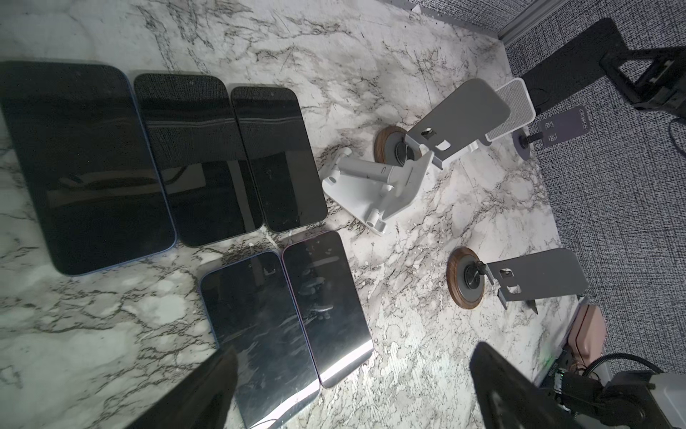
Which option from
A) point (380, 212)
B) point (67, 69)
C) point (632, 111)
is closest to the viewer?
point (67, 69)

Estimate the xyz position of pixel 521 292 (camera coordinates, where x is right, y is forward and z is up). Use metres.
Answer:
(0.237, 0.340, -0.095)

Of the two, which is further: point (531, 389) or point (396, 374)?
point (396, 374)

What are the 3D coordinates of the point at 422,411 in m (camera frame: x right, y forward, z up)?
(0.090, 0.313, -0.234)

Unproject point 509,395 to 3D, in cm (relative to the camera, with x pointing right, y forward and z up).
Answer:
(4.2, 6.4, -4.4)

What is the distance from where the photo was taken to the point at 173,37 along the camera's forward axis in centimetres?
23.0

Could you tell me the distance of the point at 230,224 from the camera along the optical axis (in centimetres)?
22.5

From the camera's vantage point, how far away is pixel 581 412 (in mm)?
453

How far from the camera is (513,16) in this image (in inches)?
24.90

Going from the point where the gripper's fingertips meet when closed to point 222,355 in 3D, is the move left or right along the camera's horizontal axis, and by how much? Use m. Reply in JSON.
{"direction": "left", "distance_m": 0.045}

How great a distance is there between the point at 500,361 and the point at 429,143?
0.273 metres

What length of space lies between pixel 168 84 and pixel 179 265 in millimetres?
150

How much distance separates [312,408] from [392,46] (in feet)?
1.598

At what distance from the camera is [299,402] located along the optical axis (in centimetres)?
23.3

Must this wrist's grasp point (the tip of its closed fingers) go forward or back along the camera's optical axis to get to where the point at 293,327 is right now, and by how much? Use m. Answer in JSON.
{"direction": "forward", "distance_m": 0.144}

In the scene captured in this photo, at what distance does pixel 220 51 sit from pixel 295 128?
0.102 meters

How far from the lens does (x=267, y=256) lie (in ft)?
0.768

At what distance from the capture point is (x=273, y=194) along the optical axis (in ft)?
0.818

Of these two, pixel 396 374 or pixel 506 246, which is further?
pixel 506 246

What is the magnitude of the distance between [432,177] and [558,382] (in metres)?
0.471

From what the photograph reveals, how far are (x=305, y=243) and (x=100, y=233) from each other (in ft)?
0.520

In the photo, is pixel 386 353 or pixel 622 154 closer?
pixel 386 353

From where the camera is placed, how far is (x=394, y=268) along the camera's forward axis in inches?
12.87

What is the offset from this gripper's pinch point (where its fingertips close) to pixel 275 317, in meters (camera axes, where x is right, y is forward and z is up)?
(-0.074, 0.137, -0.037)

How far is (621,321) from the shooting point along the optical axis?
63.4cm

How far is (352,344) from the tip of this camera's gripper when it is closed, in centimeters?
19.2

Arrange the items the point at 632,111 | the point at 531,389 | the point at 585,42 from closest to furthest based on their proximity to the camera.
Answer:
the point at 531,389 → the point at 585,42 → the point at 632,111
